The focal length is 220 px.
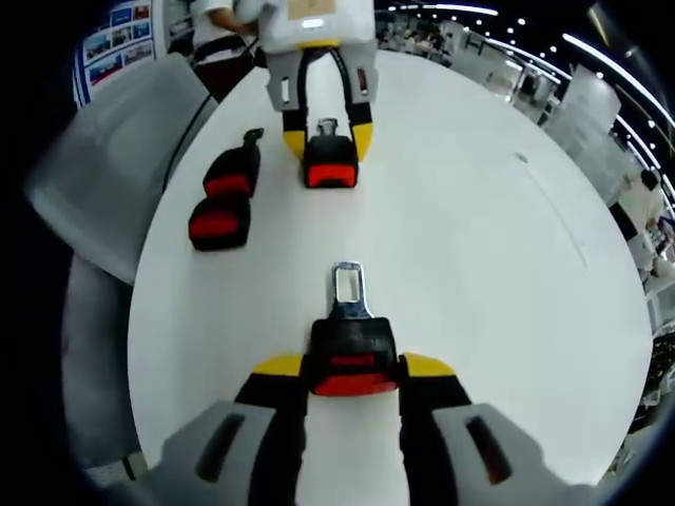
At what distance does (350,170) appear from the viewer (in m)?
0.194

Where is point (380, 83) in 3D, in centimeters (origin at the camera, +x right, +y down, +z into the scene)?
(9.2, -45.3, 44.6)

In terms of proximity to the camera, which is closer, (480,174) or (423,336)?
(423,336)

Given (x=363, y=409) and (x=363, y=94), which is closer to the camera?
(x=363, y=409)

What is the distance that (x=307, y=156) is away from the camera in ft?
0.638

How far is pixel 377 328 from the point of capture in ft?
0.400

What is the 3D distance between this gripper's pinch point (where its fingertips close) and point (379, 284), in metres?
0.061

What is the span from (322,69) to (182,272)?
2.410ft

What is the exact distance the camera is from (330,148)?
0.202 meters

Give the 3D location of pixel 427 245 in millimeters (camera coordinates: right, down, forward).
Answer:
(72, -11, 185)

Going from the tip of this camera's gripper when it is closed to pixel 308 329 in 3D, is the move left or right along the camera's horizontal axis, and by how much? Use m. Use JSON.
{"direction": "left", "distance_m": 0.029}

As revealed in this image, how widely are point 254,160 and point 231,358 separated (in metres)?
0.184

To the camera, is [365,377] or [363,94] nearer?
[365,377]

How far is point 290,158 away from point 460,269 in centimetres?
21.5

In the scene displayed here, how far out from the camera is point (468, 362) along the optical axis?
135 mm

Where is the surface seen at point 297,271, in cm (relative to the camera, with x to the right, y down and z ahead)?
(-3.5, 1.0, 16.5)

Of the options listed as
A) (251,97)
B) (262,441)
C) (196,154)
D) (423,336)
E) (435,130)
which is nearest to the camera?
(262,441)

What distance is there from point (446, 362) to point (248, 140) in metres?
0.333

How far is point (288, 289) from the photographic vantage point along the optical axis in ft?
0.517

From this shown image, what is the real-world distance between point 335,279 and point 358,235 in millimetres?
49

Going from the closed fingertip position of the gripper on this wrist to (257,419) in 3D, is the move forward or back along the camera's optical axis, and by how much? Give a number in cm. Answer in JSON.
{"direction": "back", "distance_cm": 7.3}

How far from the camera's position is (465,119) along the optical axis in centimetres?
37.3

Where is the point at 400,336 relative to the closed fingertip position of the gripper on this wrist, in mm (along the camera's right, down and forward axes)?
(34, -7, 19)

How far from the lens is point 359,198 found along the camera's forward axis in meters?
0.207

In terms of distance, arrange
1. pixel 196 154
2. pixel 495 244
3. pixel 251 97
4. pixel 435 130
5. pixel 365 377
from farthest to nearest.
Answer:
pixel 251 97
pixel 435 130
pixel 196 154
pixel 495 244
pixel 365 377

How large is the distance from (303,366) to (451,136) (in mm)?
390

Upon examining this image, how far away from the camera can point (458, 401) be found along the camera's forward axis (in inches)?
2.39
